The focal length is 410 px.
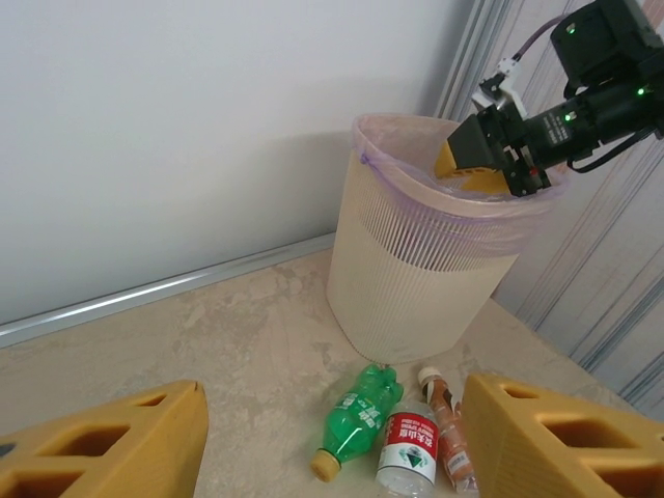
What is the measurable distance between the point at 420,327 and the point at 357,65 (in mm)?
466

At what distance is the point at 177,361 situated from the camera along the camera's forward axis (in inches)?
21.27

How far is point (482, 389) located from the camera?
0.080 meters

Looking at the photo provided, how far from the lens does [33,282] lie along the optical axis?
1.937 ft

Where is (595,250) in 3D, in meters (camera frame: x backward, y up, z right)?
(-0.695, -0.007, 0.463)

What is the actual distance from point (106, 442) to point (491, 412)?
0.071 m

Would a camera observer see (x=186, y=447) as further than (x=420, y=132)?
No

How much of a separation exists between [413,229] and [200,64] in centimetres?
36.9

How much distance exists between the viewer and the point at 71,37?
0.451m

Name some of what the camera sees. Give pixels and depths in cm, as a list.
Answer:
- green bottle [363,416]: 46.4 cm
- bin [425,260]: 47.6 cm

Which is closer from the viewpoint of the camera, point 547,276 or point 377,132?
point 377,132

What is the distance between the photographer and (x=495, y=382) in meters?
0.085

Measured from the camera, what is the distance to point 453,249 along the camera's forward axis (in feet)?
1.523

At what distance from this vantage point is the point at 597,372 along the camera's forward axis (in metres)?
0.738

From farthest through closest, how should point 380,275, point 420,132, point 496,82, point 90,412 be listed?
point 420,132, point 380,275, point 496,82, point 90,412

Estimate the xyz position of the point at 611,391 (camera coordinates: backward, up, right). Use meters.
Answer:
(-0.657, -0.239, 0.466)

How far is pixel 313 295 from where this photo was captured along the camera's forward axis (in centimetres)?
69.9

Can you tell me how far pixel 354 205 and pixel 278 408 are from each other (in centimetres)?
27.8
